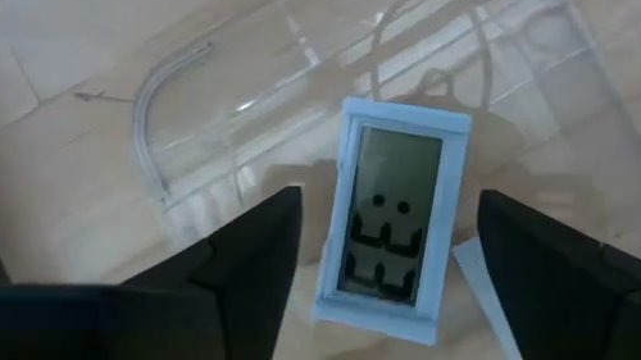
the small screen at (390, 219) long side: 6.6 centimeters.
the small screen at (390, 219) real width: 3.6 centimeters.
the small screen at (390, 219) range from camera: 12.4 centimeters.
